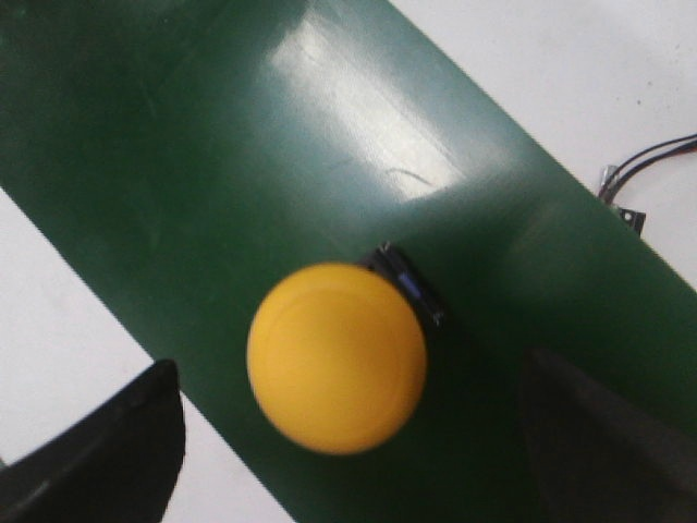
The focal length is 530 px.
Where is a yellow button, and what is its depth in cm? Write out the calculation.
Pixel: (338, 345)
Opposite edges: (337, 264), (337, 453)
Size in the image = 453 - 264 = 189 px
True size ≈ 4.3 cm
Distance from the camera = focal length * true size / size in the image = 530 * 4.3 / 189 = 12.1 cm
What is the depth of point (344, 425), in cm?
11.8
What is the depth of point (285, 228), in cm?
19.0
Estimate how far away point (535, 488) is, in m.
0.18
